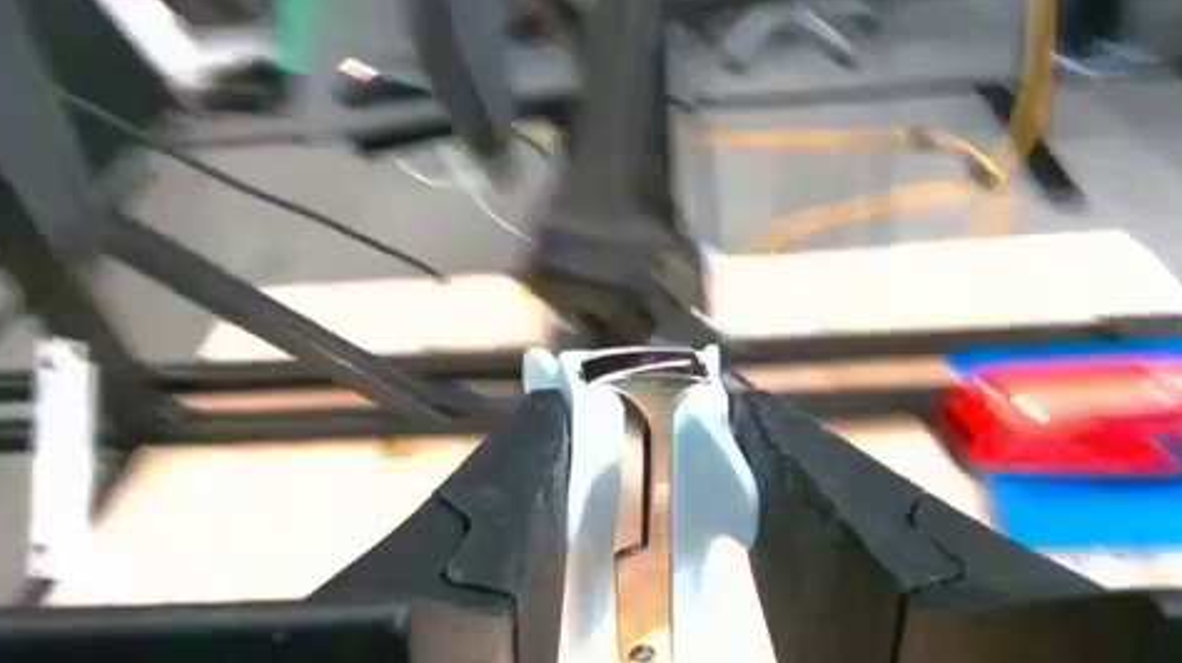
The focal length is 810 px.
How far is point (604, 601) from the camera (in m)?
0.103
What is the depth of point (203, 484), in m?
0.576
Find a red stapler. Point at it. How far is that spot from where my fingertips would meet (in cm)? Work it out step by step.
Where the fingertips would meet: pixel (663, 424), depth ~ 10.9 cm
Red stapler: pixel (1110, 417), depth ~ 43.1 cm
Forward = object depth - fingertip depth = 43.1 - 10.9 = 32.2 cm
Right of the fingertips ~ 27.3 cm
Down from the fingertips ~ 5.2 cm
Straight-line distance = sqrt(forward**2 + right**2 + down**2) = sqrt(32.2**2 + 27.3**2 + 5.2**2) = 42.5 cm
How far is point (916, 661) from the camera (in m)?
0.058
